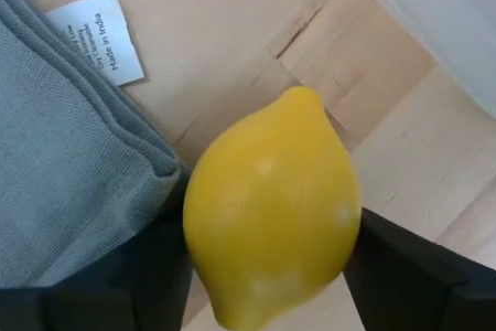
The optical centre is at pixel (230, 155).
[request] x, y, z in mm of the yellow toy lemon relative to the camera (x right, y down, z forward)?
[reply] (9, 11, 74)
